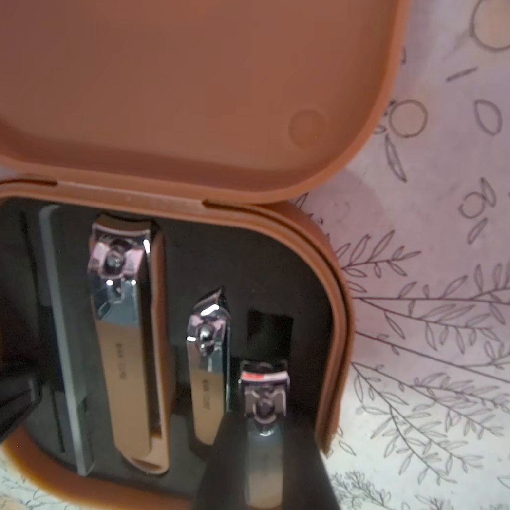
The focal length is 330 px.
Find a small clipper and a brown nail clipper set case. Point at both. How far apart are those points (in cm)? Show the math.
Small clipper: pixel (207, 327), depth: about 9.1 cm
Brown nail clipper set case: pixel (172, 91), depth: about 7.6 cm
Offset in the image plane: about 5.5 cm
Depth offset = 9.1 - 7.6 = 1.5 cm
Straight-line distance = sqrt(offset in the image plane^2 + depth offset^2) = sqrt(5.5^2 + 1.5^2) = 5.7 cm
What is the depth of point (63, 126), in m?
0.080
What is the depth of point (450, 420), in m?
0.105
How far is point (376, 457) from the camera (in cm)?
11.5
